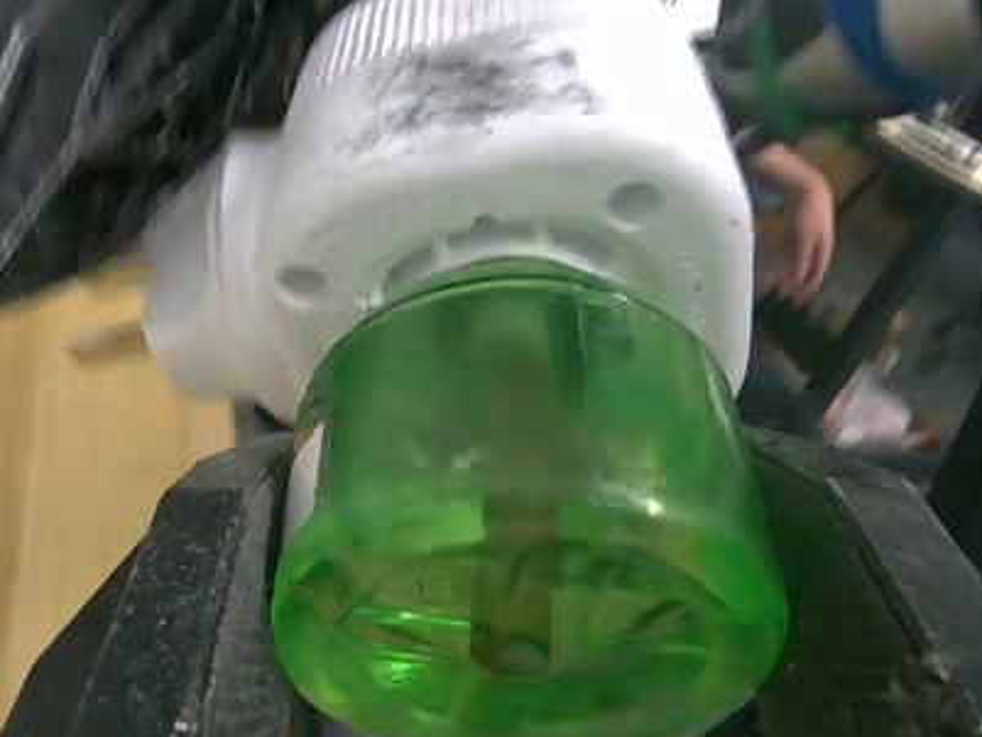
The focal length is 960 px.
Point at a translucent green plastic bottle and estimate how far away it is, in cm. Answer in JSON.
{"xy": [525, 579], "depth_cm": 7.3}
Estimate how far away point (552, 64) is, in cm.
9.2
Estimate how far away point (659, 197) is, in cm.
9.0
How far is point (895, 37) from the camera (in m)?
0.292
